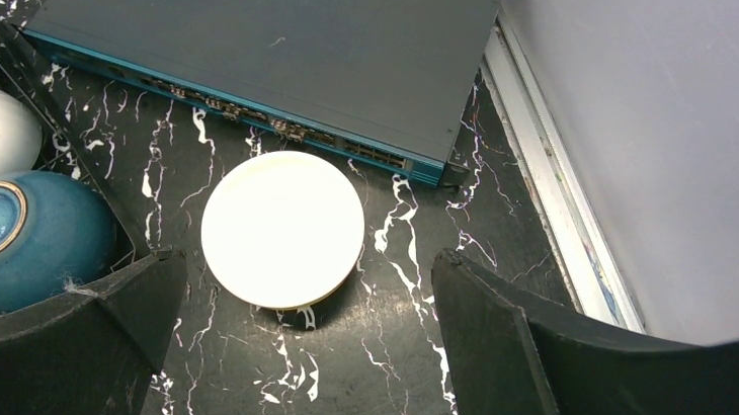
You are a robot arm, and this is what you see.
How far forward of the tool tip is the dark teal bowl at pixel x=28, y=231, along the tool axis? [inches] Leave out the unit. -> 4.0
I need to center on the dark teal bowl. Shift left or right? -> left
